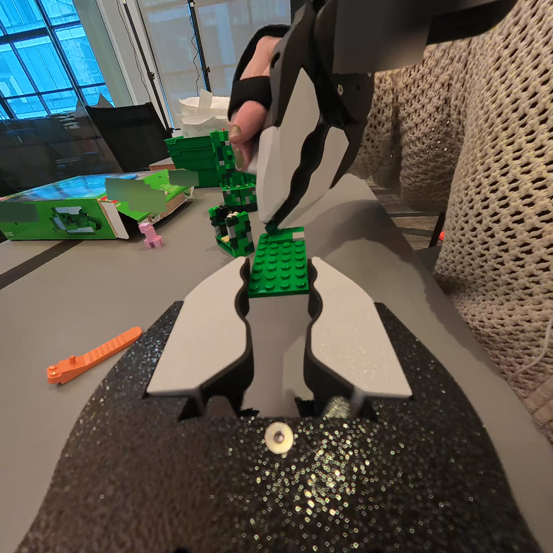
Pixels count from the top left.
* **nearer item, the surface at [51, 209] vs the surface at [505, 410]:** surface at [505, 410]
* **farther from viewpoint the surface at [5, 187] vs the green plate at [279, 266]:** surface at [5, 187]
* **the surface at [51, 209] / the green plate at [279, 266] distance (meters):** 0.50
* **the surface at [7, 429] distance from lens (meters):** 0.17
* **nearest to cam (the surface at [160, 26]|the surface at [497, 319]):** surface at [497, 319]
* **camera-to-surface at [95, 75] distance (meters):** 3.47
